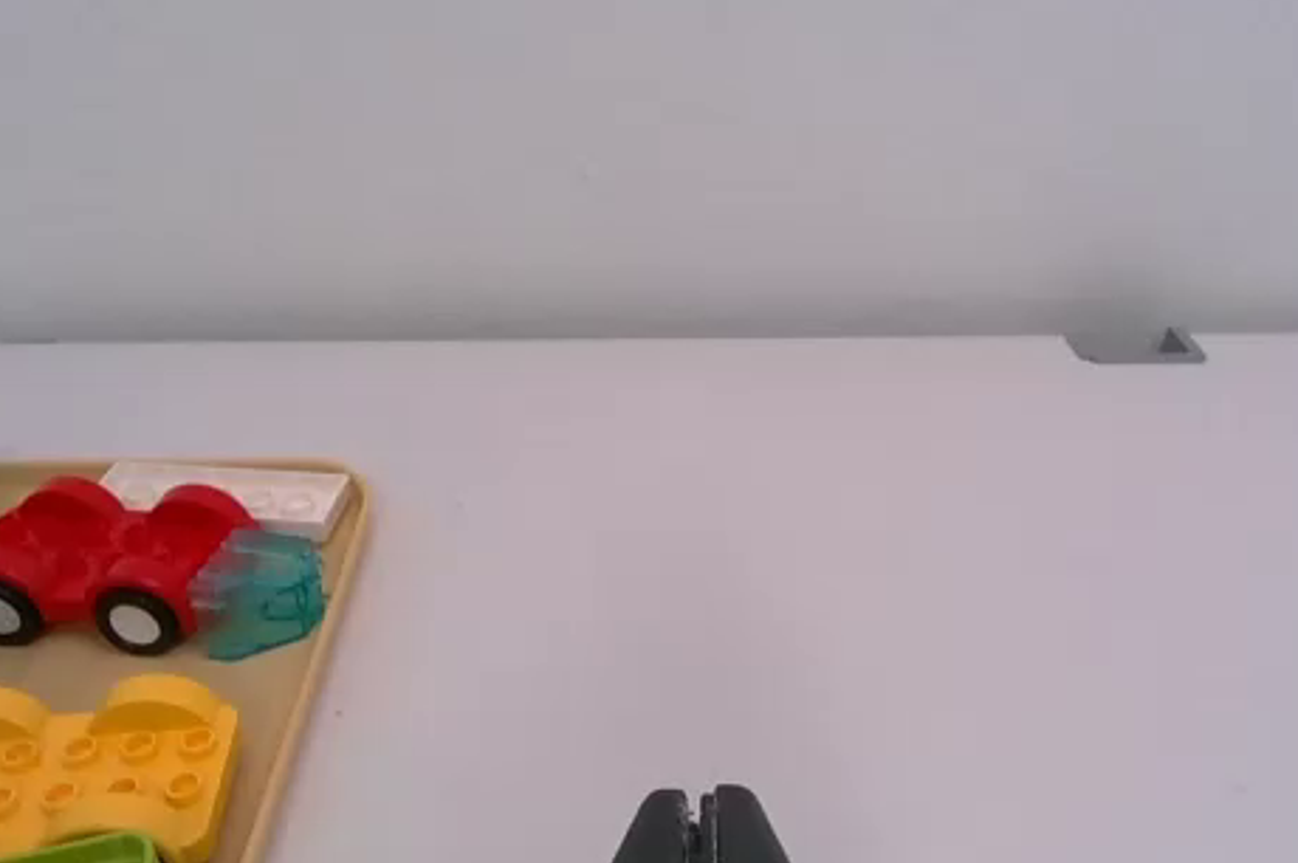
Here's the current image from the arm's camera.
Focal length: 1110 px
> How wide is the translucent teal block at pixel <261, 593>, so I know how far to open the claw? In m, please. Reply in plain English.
To grasp the translucent teal block at pixel <261, 593>, the gripper must open about 0.039 metres.
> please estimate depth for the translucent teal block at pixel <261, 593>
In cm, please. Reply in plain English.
In this image, the depth of the translucent teal block at pixel <261, 593> is roughly 36.1 centimetres.
